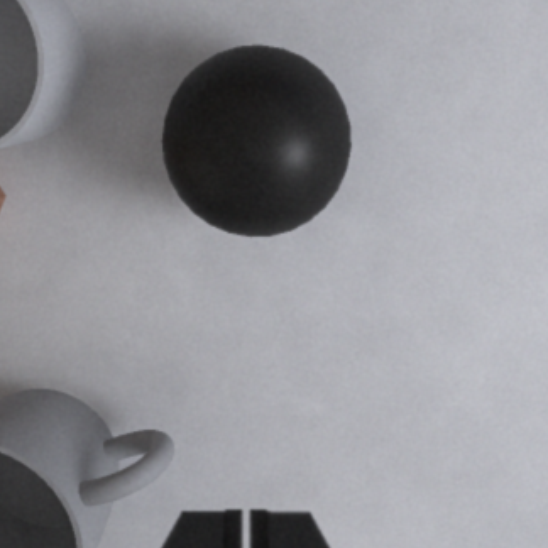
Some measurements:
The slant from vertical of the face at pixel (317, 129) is 43 degrees.
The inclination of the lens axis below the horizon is 74 degrees.
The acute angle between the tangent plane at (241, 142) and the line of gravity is 83 degrees.
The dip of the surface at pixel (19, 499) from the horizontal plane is 0 degrees.
